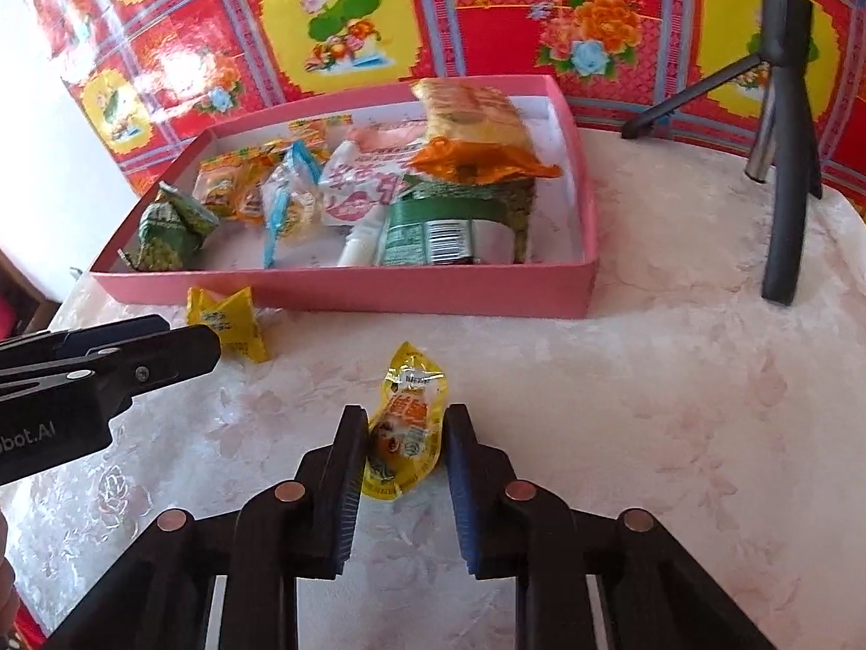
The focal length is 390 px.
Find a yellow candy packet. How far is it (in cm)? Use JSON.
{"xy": [405, 447], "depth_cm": 10.7}
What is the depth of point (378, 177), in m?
0.17
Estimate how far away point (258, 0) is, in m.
0.20
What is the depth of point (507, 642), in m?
0.08
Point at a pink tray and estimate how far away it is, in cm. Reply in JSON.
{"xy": [546, 291], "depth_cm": 12.9}
